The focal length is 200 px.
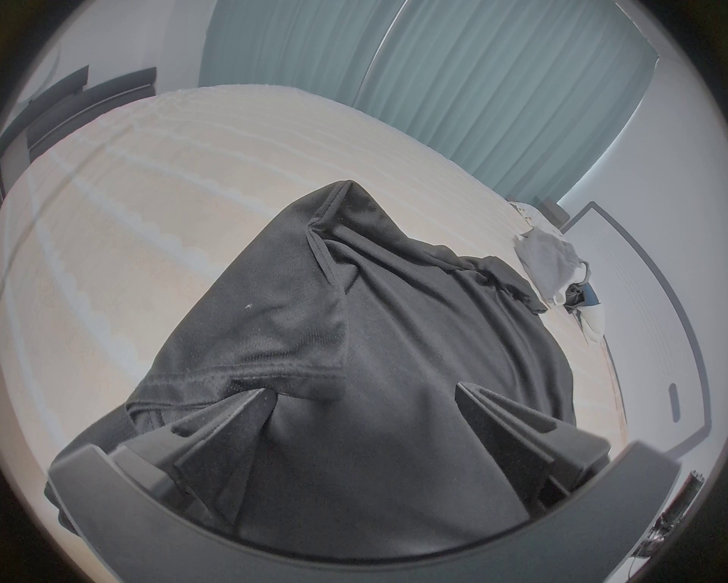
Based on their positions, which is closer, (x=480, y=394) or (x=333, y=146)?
(x=480, y=394)

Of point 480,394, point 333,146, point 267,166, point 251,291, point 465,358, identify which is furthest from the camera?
point 333,146

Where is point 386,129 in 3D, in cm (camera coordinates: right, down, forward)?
(10.2, -70.4, 70.7)

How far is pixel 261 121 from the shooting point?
0.937 feet

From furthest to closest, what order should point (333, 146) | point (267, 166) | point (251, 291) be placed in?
point (333, 146)
point (267, 166)
point (251, 291)

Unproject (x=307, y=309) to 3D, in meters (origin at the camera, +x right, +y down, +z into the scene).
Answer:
(-0.034, 0.011, 0.117)

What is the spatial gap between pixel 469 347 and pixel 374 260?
0.376ft

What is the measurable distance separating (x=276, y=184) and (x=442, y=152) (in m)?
1.472

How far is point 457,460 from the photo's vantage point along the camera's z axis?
0.098 m

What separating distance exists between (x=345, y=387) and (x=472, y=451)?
0.107 meters

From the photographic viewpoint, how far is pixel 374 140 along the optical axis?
0.468 m

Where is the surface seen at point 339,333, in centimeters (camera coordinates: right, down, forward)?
(-1.4, 2.4, 11.5)

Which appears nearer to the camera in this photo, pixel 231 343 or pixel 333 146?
pixel 231 343

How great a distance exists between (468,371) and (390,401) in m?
0.080

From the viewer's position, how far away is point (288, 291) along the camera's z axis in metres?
0.120

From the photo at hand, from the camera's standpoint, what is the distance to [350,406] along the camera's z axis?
0.321 feet

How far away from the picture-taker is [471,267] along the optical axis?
0.229 m

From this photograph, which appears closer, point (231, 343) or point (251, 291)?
point (231, 343)

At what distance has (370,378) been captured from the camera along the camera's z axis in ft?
0.367

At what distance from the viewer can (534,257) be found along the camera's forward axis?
364 millimetres

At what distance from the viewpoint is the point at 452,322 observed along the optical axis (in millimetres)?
168

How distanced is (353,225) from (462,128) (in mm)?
1507

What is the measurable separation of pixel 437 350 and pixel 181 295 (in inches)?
7.14
